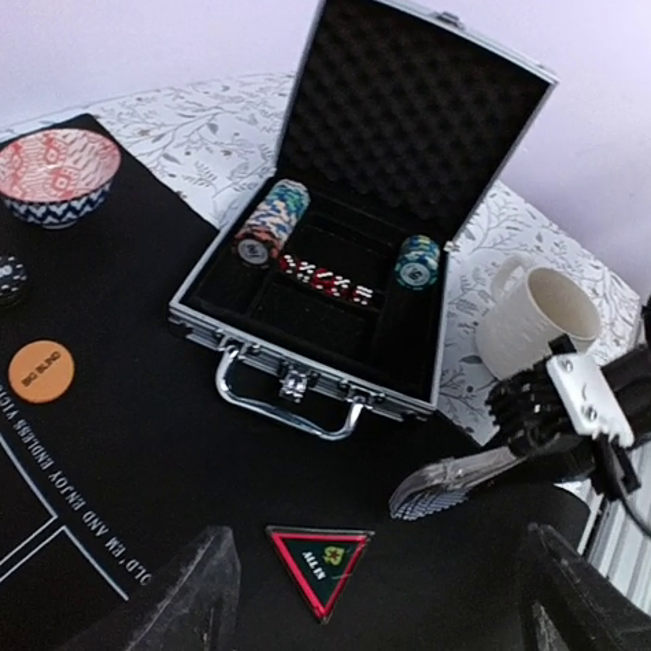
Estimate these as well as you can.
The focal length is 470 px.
The gap between the jaw tips and the metal case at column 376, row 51 is about 37.8 centimetres.
Along its own axes, the gripper should go toward the red triangle marker by 3.5 centimetres to the left and 15.8 centimetres down.
Among the white cup and the orange disc, the end effector's fingertips are closer to the orange disc.
The approach-axis offset between the TCP and the red triangle marker is 10.8 centimetres.
